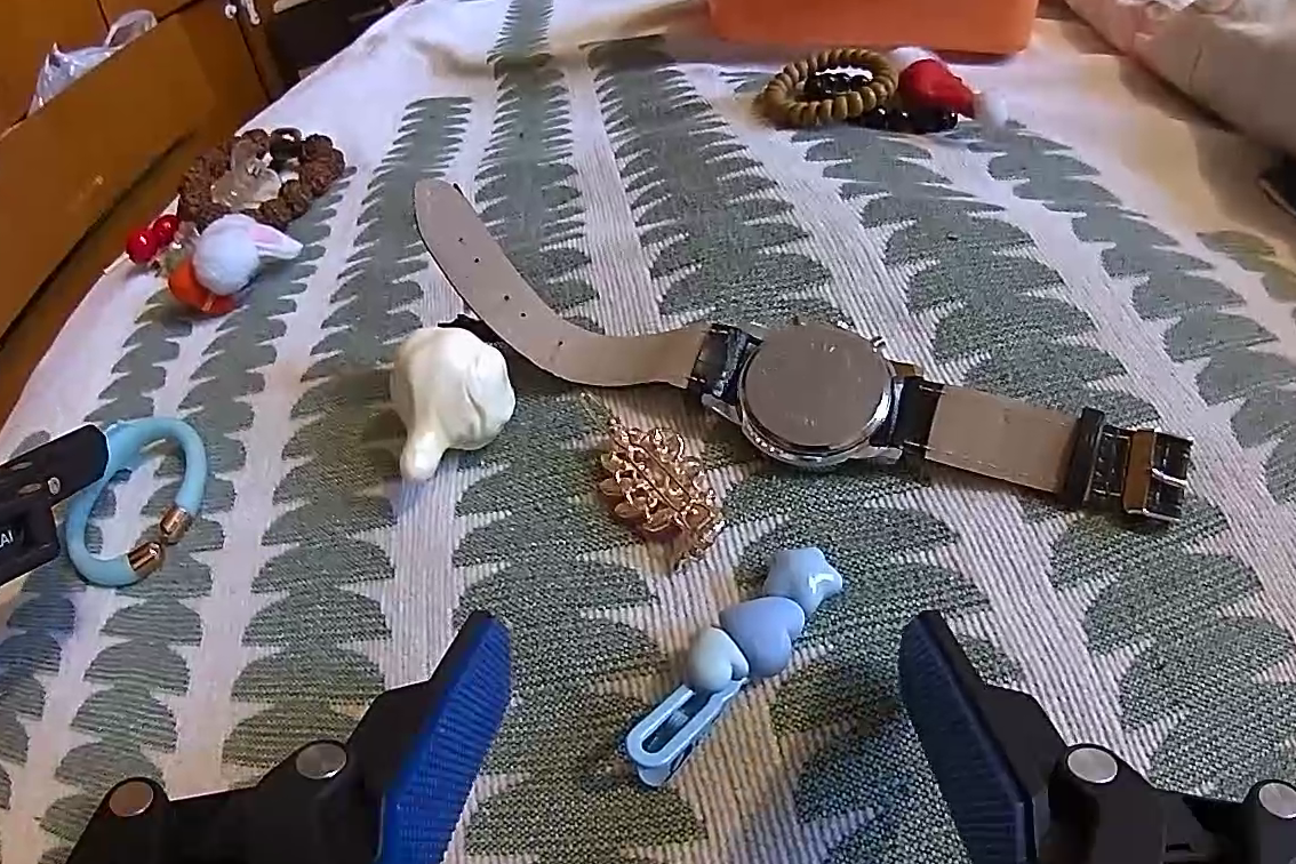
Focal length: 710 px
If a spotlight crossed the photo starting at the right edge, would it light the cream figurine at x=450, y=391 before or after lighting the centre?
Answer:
After.
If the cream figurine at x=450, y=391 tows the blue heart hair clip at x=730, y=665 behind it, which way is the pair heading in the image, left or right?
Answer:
Left.
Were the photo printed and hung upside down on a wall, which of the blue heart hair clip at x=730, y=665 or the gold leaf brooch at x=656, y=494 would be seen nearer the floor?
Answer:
The gold leaf brooch.
